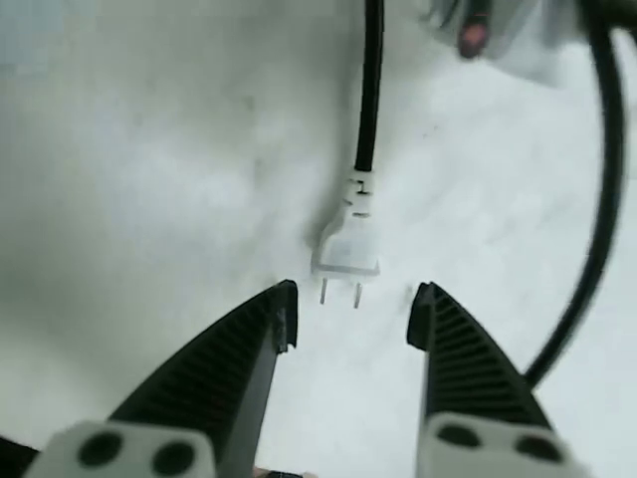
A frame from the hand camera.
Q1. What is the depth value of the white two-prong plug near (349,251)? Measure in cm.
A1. 15.6 cm

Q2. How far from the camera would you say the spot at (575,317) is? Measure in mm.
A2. 172 mm

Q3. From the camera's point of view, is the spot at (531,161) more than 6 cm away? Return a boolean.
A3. True

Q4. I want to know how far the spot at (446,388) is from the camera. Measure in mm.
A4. 89 mm

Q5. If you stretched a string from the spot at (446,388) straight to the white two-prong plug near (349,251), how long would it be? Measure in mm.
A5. 73 mm

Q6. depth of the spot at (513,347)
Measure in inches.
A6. 7.1 in

